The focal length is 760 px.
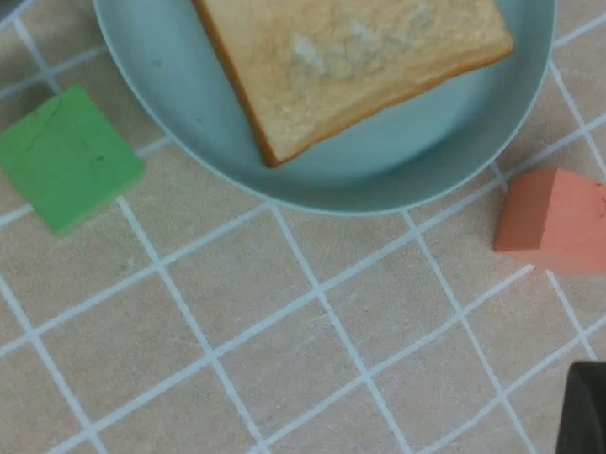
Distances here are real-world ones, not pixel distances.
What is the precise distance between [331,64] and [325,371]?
0.119 metres

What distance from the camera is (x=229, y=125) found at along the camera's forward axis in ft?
0.963

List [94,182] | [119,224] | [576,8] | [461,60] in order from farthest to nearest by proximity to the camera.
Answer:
[576,8] > [461,60] > [119,224] > [94,182]

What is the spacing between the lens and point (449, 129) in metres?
0.320

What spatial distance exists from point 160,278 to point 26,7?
104 millimetres

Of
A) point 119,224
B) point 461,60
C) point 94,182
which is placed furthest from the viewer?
point 461,60

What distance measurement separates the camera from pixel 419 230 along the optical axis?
314mm

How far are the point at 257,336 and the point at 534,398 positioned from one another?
12.5cm

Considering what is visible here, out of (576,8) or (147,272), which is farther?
(576,8)

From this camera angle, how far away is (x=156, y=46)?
0.948 feet

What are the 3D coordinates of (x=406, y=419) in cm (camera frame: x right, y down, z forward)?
(4.2, 7.8, 30.6)

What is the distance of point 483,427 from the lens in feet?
1.032

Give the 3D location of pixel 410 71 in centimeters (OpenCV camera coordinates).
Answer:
(4.3, -6.2, 30.0)

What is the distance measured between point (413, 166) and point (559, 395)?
11.9cm

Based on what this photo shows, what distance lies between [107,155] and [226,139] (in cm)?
5.5

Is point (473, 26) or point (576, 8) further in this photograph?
point (576, 8)

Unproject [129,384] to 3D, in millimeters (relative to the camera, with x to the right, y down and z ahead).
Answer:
(-63, 57, 278)

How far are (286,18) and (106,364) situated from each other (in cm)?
14.3

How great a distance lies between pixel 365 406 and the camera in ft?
0.989

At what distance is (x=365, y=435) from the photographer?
0.300 m

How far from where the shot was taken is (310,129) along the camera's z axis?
0.285 m

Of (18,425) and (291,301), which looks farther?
(291,301)

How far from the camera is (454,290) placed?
0.316 m
